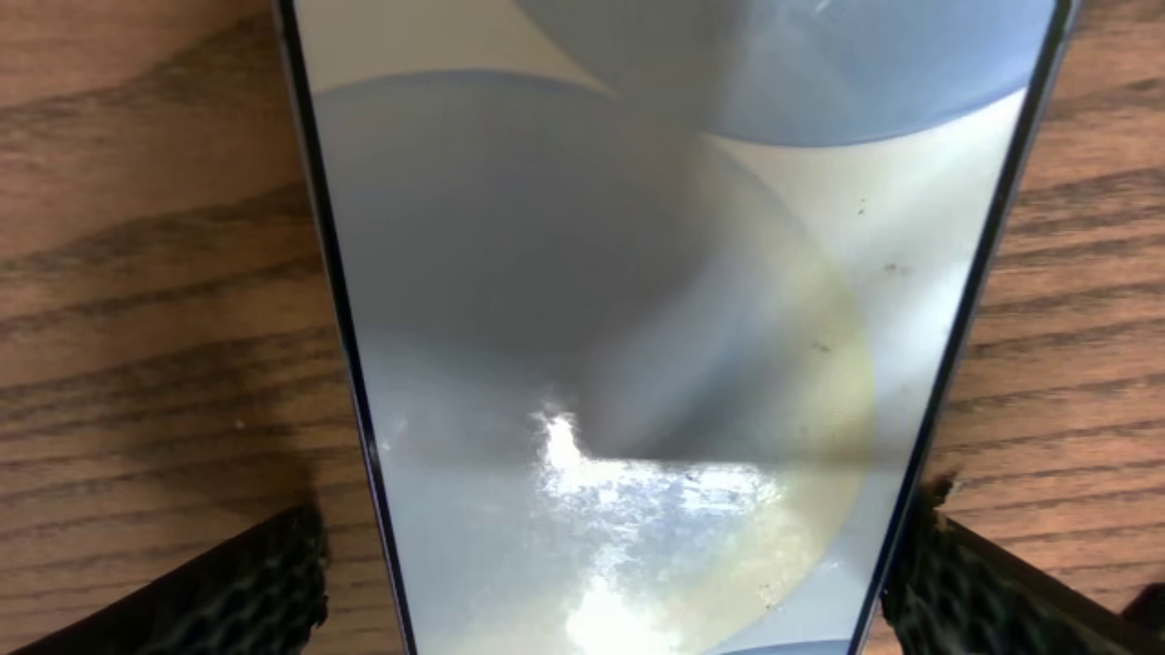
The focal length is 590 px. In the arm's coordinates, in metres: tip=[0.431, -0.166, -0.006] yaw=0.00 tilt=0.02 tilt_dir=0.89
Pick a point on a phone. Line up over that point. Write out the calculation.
Phone: pixel (619, 583)
Going straight down, the gripper lands at: (578, 537)
Gap right in the picture ≈ 0.006 m
Gap up in the picture ≈ -0.003 m
Picture right, in the arm's axes = (cos(yaw), sin(yaw)) = (cos(0.00), sin(0.00)) = (1.000, 0.000)
Picture up, in the arm's axes = (-sin(yaw), cos(yaw)) = (0.000, 1.000)
Move = gap right · picture right + gap up · picture up = 0.006 · (1.000, 0.000) + (-0.003) · (0.000, 1.000) = (0.006, -0.003) m
New position = tip + move = (0.431, -0.166) + (0.006, -0.003) = (0.437, -0.169) m
Distance to move = √(0.006² + (-0.003)²) = 0.007 m
Already lined up (within 0.02 m)? 0.007 < 0.02, so yes
